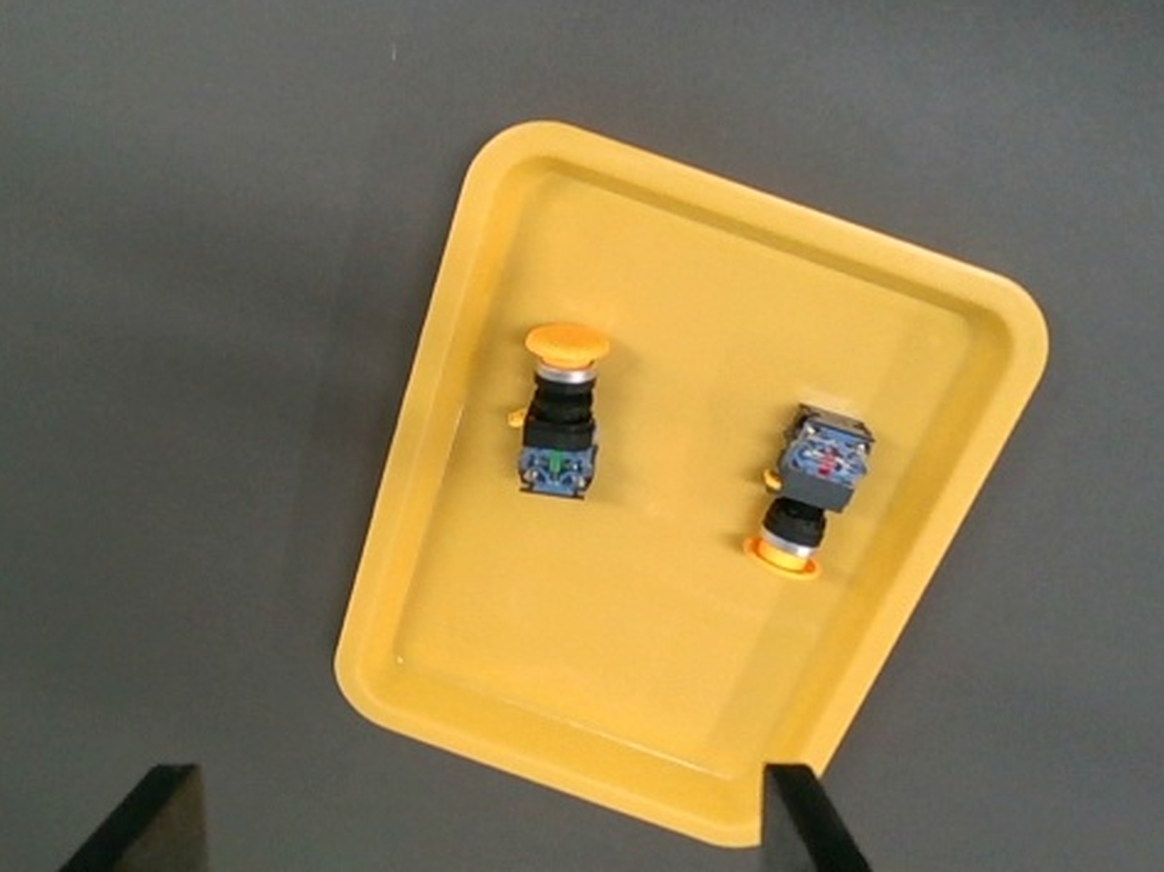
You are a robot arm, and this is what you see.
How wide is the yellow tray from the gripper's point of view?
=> 265 millimeters.
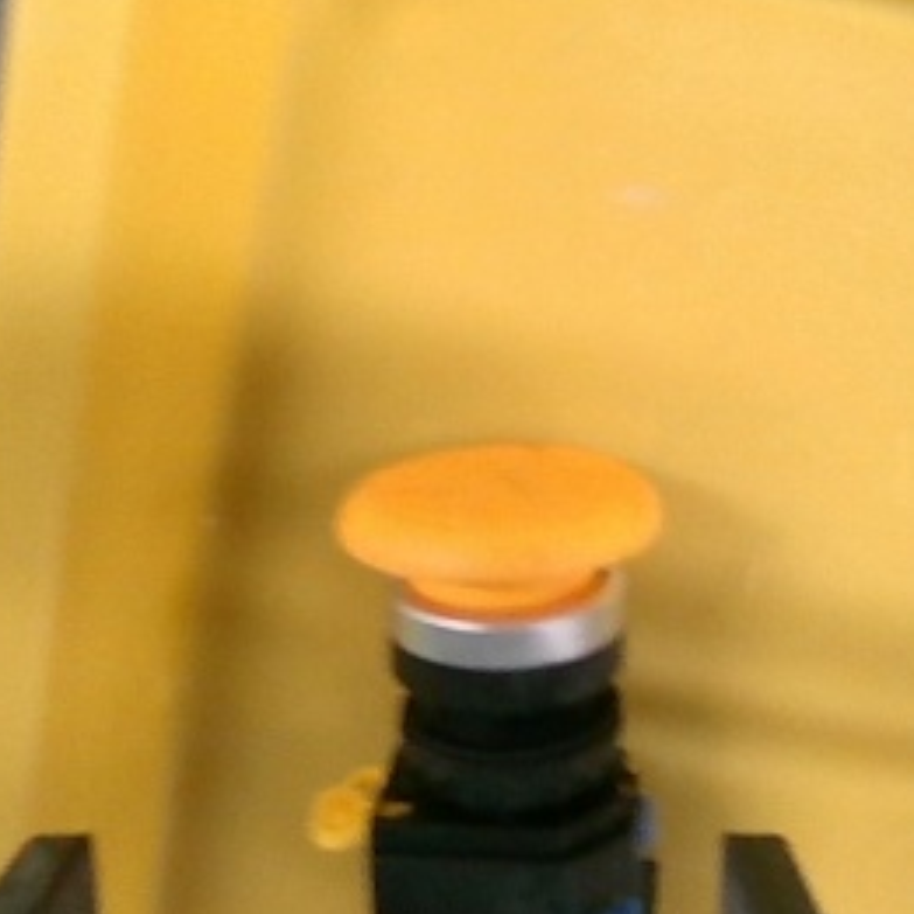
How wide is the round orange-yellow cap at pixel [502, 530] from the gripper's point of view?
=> 37 millimeters.
